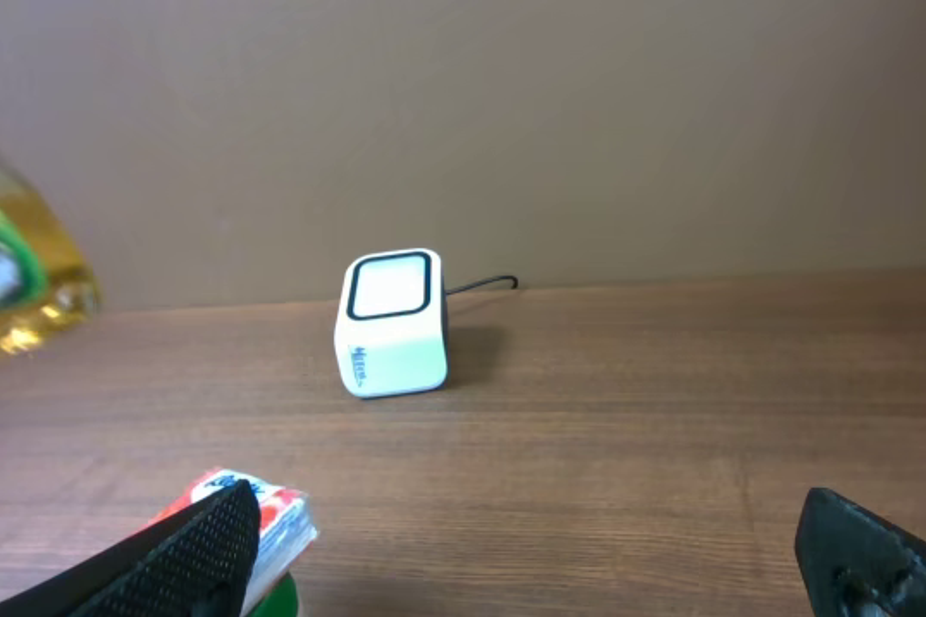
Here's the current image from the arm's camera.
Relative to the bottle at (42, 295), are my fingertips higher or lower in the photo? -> lower
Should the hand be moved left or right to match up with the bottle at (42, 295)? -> left
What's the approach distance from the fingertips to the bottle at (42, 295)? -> about 15.2 cm
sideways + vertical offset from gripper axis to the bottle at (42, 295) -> 21.6 cm left, then 2.5 cm down
